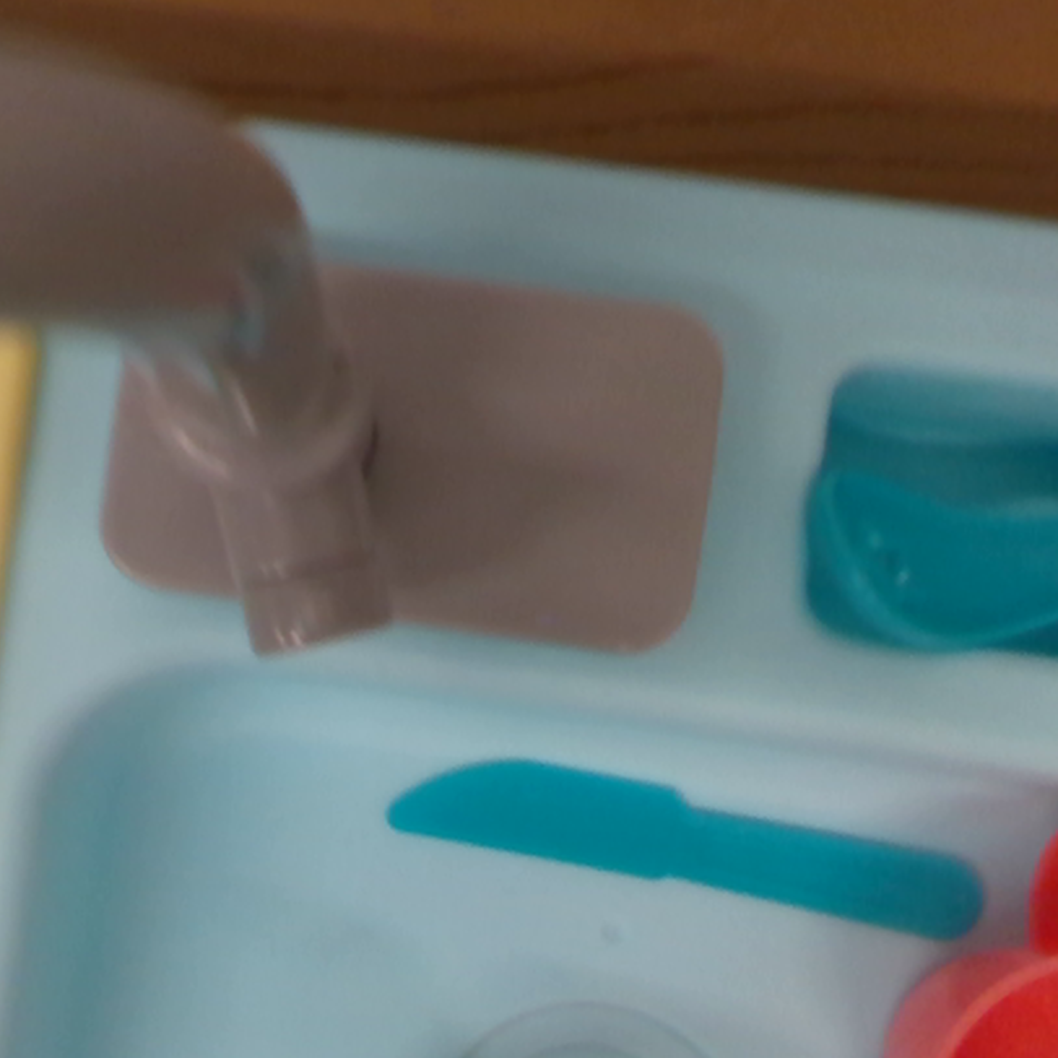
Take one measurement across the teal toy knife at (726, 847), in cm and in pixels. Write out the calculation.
Physical span ≈ 10.3 cm
Edge pixels: (414, 785), (980, 898)
Span in the image = √((980 − 414)² + (898 − 785)²) = 577 px
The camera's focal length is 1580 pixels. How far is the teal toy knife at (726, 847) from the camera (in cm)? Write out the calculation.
Depth = focal length × physical span / span in the image = 1580 × 10.3 / 577 = 28.2 cm
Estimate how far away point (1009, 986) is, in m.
0.251
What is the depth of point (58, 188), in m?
0.091
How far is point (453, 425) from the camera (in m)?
0.219
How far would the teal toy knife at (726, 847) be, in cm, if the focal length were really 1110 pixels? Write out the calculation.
Depth = focal length × physical span / span in the image = 1110 × 10.3 / 577 = 19.8 cm
